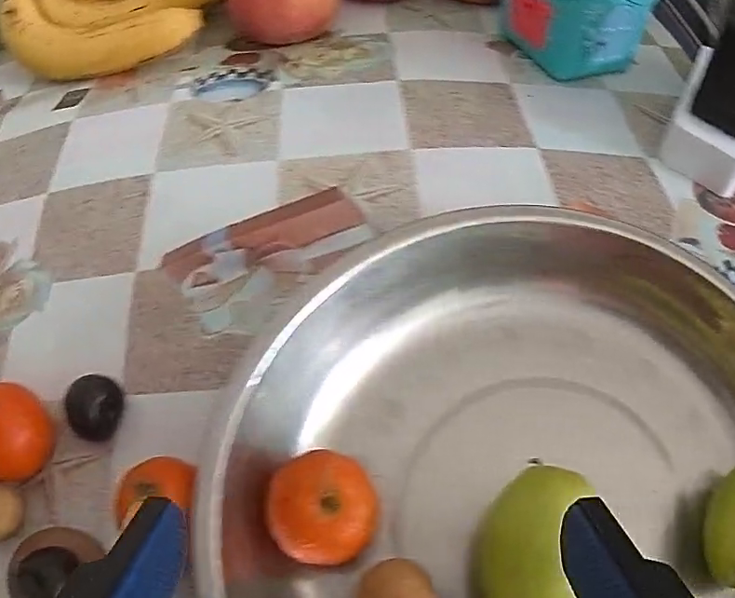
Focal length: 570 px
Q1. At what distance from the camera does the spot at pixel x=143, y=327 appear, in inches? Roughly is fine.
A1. 9

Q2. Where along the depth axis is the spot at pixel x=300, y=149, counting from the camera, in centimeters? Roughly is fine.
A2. 28

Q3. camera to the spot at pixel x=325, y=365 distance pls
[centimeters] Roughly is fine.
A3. 20

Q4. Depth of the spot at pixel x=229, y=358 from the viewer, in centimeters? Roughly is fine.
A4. 22

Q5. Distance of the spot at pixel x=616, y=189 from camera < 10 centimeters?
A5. Nope

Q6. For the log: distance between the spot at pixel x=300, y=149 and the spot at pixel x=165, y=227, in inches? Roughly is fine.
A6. 3

